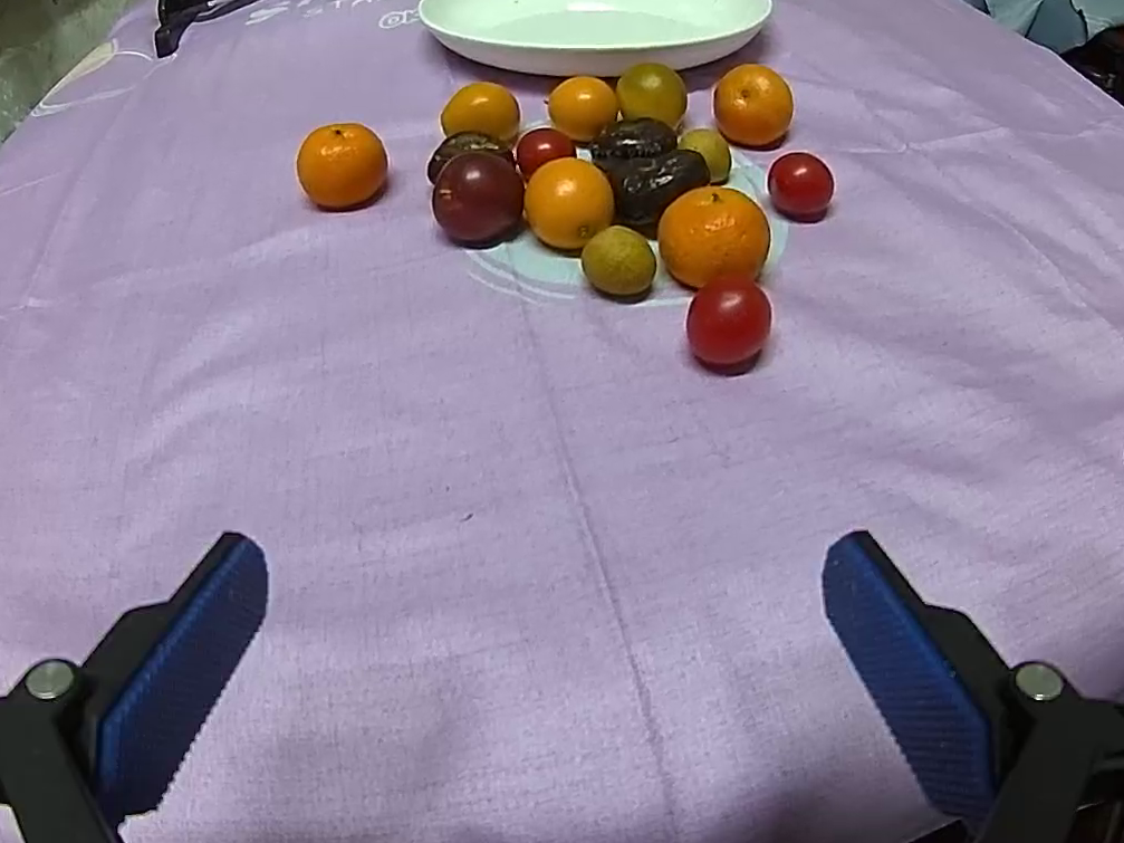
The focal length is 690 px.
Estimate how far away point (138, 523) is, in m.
0.20
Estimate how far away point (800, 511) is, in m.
0.19
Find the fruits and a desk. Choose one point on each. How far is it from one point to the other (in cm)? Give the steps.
Fruits: at (599, 180), depth ≈ 27.6 cm
Desk: at (430, 479), depth ≈ 21.0 cm
Difference across the image ≈ 12.4 cm
Depth difference = 27.6 - 21.0 = 6.6 cm
Total distance = sqrt(difference across the image^2 + depth difference^2) = sqrt(12.4^2 + 6.6^2) = 14.0 cm
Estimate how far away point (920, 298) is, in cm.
25.1
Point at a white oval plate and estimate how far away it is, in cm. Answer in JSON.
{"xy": [699, 44], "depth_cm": 37.1}
